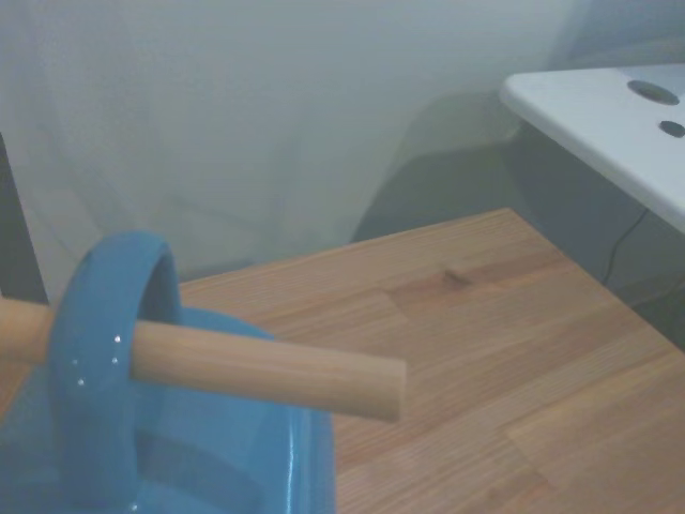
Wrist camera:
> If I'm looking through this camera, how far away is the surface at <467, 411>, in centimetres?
Estimated at 38.9 cm.
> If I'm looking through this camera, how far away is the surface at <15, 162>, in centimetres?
Estimated at 60.6 cm.
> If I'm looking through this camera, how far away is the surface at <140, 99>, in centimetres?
Estimated at 62.9 cm.
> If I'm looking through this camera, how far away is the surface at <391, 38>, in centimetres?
Estimated at 74.1 cm.
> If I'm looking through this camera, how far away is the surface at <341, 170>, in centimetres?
Estimated at 83.5 cm.
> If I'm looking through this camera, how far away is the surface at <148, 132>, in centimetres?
Estimated at 65.5 cm.
